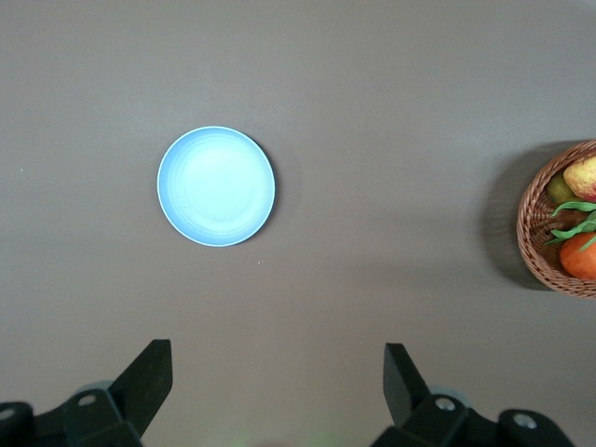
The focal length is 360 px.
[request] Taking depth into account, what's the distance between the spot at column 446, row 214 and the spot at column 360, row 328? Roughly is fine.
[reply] 251 mm
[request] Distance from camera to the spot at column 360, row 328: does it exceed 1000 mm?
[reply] nope
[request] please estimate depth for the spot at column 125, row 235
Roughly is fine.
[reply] 652 mm
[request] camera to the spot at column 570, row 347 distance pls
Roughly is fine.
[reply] 635 mm
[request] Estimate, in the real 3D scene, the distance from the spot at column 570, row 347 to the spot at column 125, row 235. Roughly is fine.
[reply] 822 mm
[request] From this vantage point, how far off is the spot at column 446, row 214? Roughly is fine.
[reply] 611 mm
